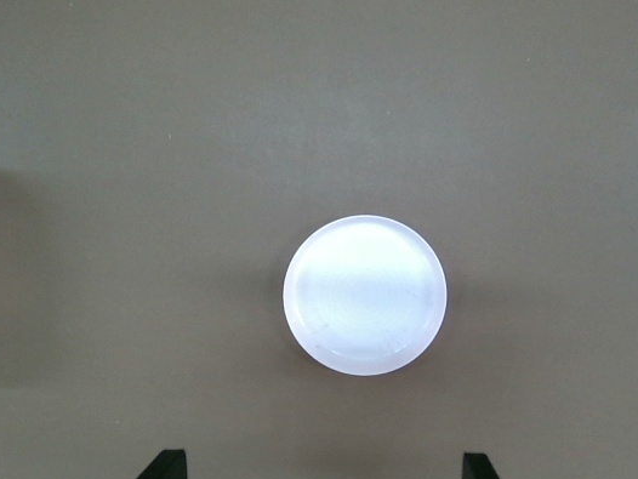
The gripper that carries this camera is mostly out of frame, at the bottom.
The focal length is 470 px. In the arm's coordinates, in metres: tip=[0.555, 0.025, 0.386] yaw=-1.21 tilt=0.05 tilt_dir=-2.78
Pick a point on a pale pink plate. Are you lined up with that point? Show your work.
Pale pink plate: pixel (365, 295)
Going straight down, the gripper lands at: (347, 291)
Offset right in the picture ≈ 0.020 m
Offset up in the picture ≈ -0.006 m
Picture right, in the arm's axes = (cos(yaw), sin(yaw)) = (cos(-1.21), sin(-1.21)) = (0.353, -0.936)
Picture up, in the arm's axes = (-sin(yaw), cos(yaw)) = (0.936, 0.353)
Move = offset right × picture right + offset up × picture up = 0.020 × (0.353, -0.936) + (-0.006) × (0.936, 0.353) = (0.001, -0.021) m
New position = tip + move = (0.555, 0.025) + (0.001, -0.021) = (0.556, 0.004) m
Distance to move = √(0.001² + (-0.021)²) = 0.021 m
Lined up (within 0.02 m)? 0.021 ≥ 0.02, so no
